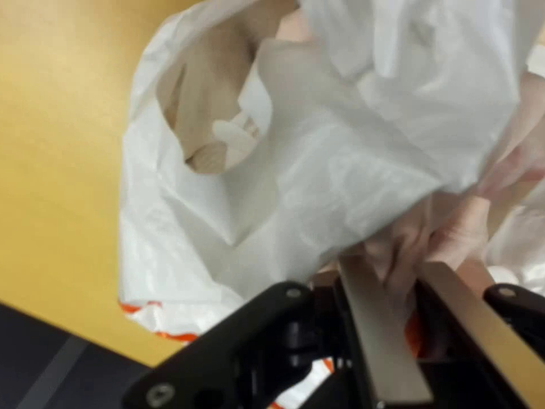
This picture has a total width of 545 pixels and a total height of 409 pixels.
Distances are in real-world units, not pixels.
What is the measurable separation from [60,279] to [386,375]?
1.891 ft

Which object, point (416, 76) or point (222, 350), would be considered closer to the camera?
point (222, 350)

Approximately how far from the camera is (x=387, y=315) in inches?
3.88

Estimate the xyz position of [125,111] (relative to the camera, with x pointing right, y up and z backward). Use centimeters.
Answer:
(-14.1, 9.0, -41.2)

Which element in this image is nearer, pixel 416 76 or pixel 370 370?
pixel 370 370

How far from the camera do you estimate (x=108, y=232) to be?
1.649 ft

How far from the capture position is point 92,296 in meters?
0.57

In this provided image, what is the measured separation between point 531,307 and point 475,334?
0.106 ft

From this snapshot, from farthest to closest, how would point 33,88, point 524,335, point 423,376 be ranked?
point 33,88 → point 524,335 → point 423,376

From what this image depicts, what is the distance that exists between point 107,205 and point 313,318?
0.42m

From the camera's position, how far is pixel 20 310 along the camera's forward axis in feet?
2.04

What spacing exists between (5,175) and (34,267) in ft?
0.45

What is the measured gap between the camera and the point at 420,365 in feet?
0.26

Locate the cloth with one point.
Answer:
(461,230)

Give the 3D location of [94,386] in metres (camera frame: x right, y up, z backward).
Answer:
(-0.274, -0.281, -0.658)

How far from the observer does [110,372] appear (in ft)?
2.10

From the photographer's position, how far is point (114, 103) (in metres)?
0.41

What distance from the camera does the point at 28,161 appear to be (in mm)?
472
